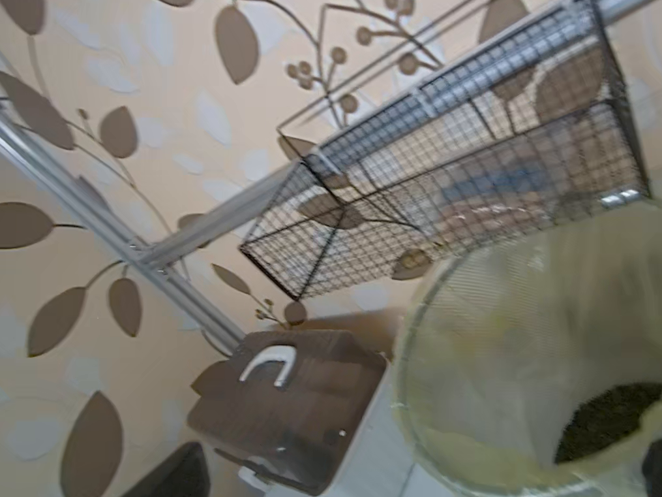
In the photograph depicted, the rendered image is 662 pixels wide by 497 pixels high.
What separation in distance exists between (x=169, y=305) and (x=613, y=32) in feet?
2.906

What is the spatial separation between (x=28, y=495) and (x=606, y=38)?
3.101 feet

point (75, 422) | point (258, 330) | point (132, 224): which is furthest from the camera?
point (258, 330)

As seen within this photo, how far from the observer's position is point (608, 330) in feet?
1.370

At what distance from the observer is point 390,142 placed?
496 millimetres

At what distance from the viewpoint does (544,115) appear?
41.4cm

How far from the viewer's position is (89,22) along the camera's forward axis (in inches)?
24.88

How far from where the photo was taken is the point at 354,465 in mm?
603

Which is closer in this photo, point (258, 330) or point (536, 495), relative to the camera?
point (536, 495)

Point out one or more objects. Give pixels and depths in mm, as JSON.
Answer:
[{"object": "tea leaves", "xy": [609, 418], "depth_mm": 447}]

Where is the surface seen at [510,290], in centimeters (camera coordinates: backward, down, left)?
(-41.2, 3.9, -18.0)

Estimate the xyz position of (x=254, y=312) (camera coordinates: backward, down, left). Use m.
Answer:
(-0.938, 0.116, 0.139)

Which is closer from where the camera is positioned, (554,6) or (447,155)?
(554,6)

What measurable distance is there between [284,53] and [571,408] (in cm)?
51.1

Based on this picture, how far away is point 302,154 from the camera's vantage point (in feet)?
1.973

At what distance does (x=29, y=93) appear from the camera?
0.782 metres

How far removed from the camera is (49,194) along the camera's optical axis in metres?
0.881

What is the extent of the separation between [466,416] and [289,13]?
1.426 feet
